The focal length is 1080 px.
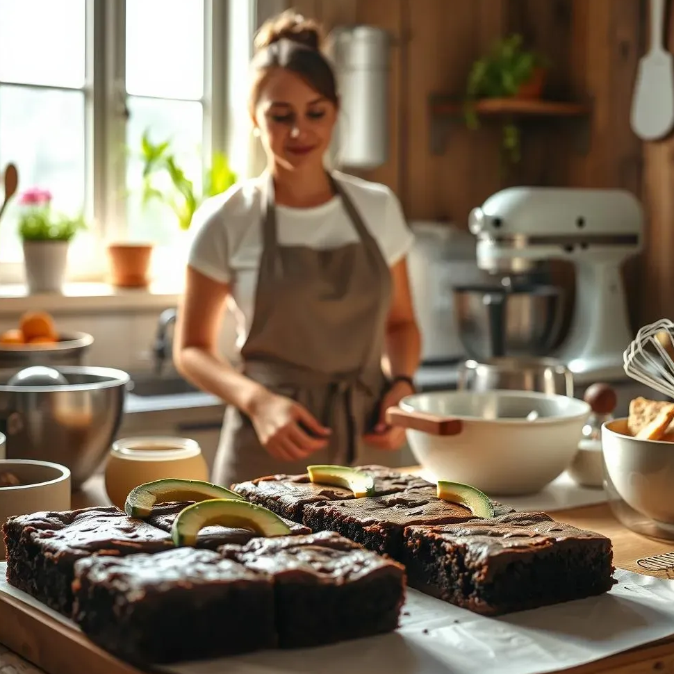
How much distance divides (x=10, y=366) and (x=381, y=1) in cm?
171

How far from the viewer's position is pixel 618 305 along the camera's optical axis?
2.86 meters

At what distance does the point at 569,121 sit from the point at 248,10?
107 centimetres

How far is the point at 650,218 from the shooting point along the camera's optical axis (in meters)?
3.18

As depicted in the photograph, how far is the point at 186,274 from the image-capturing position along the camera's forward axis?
186cm

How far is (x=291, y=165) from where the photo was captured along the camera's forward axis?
1.82 metres

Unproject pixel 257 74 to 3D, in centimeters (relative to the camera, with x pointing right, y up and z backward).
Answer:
(-13, 44, -183)

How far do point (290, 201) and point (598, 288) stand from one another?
4.02ft

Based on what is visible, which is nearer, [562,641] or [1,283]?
[562,641]

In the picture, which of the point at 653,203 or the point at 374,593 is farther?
the point at 653,203

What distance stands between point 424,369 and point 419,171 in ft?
2.28

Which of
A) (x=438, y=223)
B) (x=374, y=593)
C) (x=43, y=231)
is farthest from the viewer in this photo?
(x=438, y=223)

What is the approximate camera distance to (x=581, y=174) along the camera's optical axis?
134 inches

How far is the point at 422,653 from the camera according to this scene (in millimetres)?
797

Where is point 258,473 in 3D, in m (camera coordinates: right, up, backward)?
(-0.13, -0.23, -1.82)

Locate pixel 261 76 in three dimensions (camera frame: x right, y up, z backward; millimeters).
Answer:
(-127, 437, -1819)

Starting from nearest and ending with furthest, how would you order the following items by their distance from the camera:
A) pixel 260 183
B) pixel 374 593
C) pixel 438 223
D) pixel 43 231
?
pixel 374 593 < pixel 260 183 < pixel 43 231 < pixel 438 223

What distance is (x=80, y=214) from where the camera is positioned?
2948 mm

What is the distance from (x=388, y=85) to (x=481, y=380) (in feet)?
6.21

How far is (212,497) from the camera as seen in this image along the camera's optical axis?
1016 millimetres

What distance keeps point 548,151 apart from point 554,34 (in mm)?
371

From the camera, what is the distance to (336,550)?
0.88 m

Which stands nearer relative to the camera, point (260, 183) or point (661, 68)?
point (260, 183)
